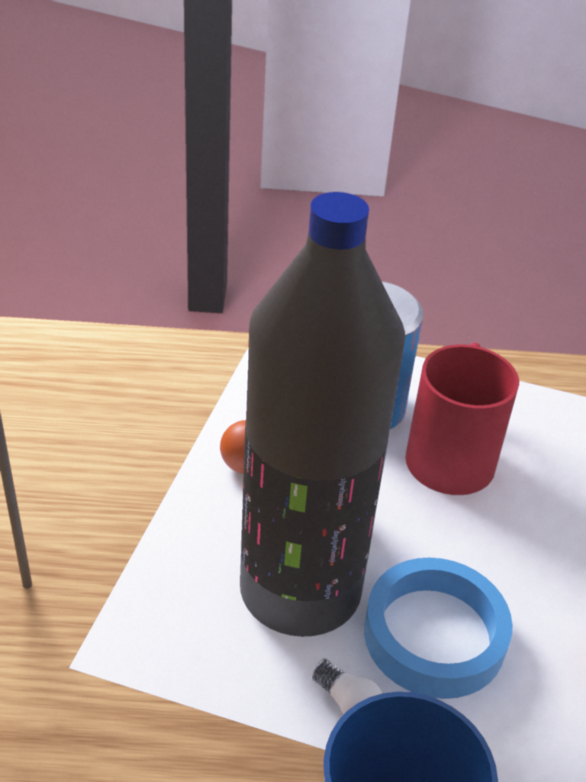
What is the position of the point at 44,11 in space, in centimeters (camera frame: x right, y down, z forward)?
(-88.6, -135.2, 355.9)

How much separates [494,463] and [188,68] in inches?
53.46

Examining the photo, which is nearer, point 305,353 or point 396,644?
point 305,353

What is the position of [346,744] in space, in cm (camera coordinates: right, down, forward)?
(2.9, 19.0, 53.7)

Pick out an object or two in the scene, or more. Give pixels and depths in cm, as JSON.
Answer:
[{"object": "mug", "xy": [458, 431], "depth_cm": 74.4}, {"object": "bottle", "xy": [317, 425], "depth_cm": 55.0}]

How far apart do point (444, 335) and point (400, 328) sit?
69.19 inches

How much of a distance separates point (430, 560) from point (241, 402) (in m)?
0.232

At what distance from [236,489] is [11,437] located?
0.623 ft

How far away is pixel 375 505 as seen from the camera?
24.99 inches

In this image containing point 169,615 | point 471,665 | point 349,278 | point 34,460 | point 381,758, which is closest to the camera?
point 349,278

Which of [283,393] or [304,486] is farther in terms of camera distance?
[304,486]

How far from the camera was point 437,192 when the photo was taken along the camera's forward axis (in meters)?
2.767

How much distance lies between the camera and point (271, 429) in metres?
0.567

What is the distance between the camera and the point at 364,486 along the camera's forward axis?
597 millimetres

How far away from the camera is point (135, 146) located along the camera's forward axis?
286.4 cm

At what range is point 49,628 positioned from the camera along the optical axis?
2.215 feet

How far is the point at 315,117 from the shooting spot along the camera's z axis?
258.1cm

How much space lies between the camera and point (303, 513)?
0.599 m
